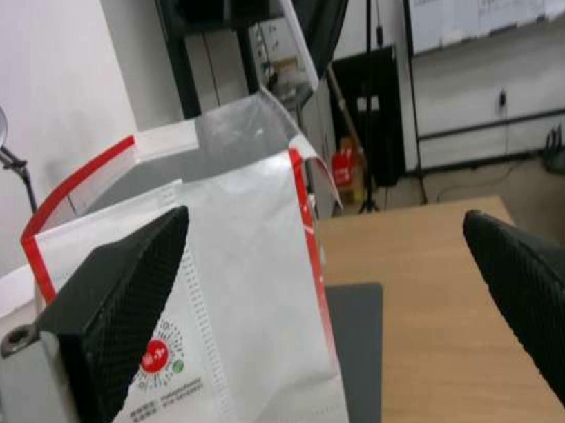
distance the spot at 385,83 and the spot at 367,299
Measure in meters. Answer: 2.289 meters
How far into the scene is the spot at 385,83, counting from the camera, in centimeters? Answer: 257.0 centimeters
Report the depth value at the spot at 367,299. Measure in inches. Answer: 21.9 inches
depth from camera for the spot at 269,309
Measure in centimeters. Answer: 25.9 centimeters
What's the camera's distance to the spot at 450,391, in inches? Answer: 15.2 inches
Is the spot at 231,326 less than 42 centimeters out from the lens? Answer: yes
